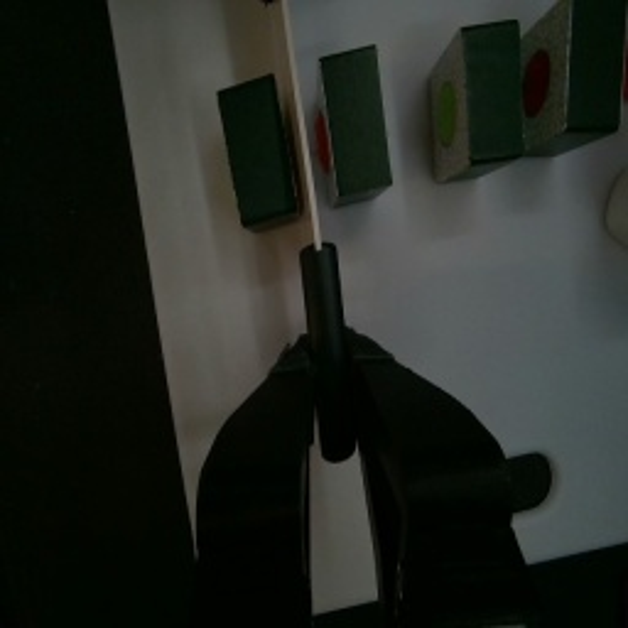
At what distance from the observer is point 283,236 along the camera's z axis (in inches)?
6.94

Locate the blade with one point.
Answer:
[302,128]

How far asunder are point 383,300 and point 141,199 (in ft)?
0.380

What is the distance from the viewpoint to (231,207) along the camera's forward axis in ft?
0.573

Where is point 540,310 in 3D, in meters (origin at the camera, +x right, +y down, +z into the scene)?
(0.109, -0.001, 0.186)

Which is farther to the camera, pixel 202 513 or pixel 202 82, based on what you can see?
pixel 202 82

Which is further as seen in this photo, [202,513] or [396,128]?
[396,128]

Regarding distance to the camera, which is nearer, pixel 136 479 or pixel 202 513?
pixel 202 513

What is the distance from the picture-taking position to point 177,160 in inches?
6.79

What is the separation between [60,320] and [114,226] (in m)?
0.040

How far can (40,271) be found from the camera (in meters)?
0.171

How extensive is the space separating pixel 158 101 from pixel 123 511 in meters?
0.141

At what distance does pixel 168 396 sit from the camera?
17.6 centimetres

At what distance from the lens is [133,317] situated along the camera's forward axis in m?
0.174

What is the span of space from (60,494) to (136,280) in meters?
0.081

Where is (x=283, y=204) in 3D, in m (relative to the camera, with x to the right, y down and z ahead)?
(-0.011, -0.028, 0.134)

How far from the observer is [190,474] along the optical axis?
0.178 m

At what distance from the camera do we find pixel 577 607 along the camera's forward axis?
192 mm
